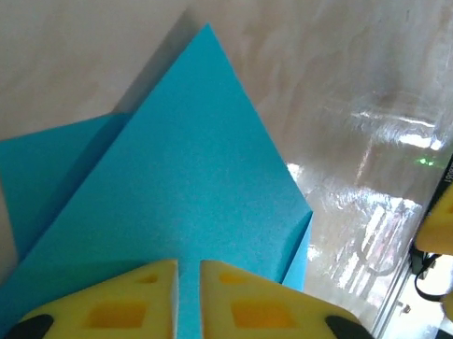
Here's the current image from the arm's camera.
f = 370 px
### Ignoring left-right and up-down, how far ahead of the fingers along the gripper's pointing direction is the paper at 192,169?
Still 0.009 m.

